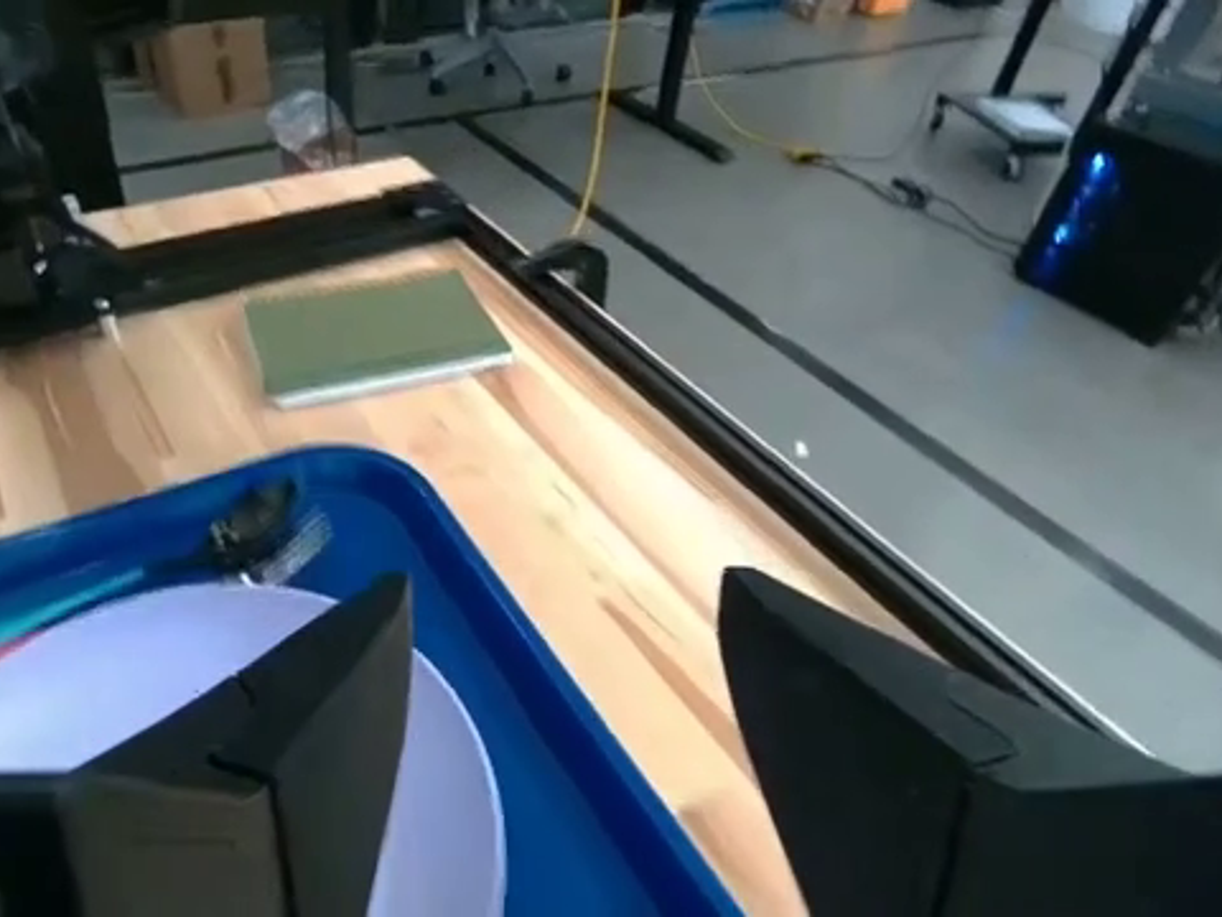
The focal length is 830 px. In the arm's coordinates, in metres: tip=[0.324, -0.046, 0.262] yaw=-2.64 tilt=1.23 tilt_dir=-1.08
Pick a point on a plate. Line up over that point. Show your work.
Plate: pixel (103, 686)
Going straight down, the gripper lands: below the picture
Offset right in the picture ≈ -0.184 m
Offset up in the picture ≈ 0.148 m
Picture right, in the arm's axes = (cos(yaw), sin(yaw)) = (cos(-2.64), sin(-2.64)) = (-0.877, -0.481)
Picture up, in the arm's axes = (-sin(yaw), cos(yaw)) = (0.481, -0.877)
Move = offset right · picture right + offset up · picture up = -0.184 · (-0.877, -0.481) + 0.148 · (0.481, -0.877) = (0.233, -0.041) m
Target = tip + move = (0.324, -0.046) + (0.233, -0.041) = (0.557, -0.087) m
Distance to move = √(0.233² + (-0.041)²) = 0.237 m
Lined up before the move (within 0.02 m)? 0.237 ≥ 0.02, so no
